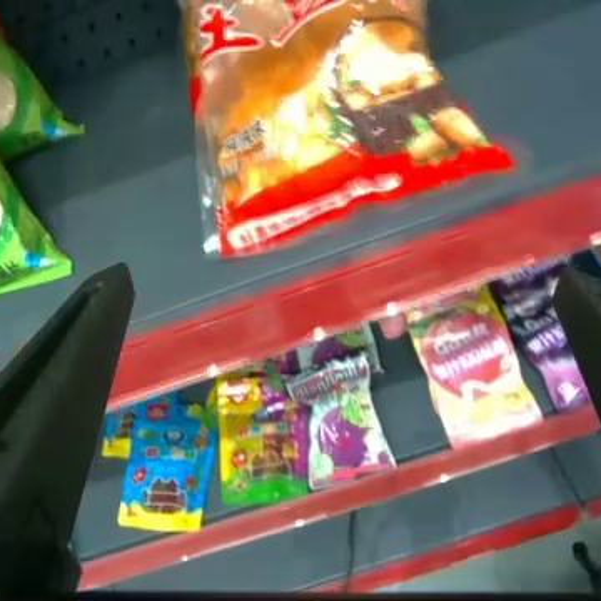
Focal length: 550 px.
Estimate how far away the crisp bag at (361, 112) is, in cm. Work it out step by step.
Actual size ≈ 15.4 cm
Opposite edges: (197, 129), (461, 103)
Apparent size = √((461 - 197)² + (129 - 103)²) = 265 px
Distance from the camera = focal length · actual size / apparent size = 550 · 15.4 / 265 = 32.0 cm
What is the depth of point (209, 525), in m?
0.668
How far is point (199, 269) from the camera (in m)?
0.332
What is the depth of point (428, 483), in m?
0.661
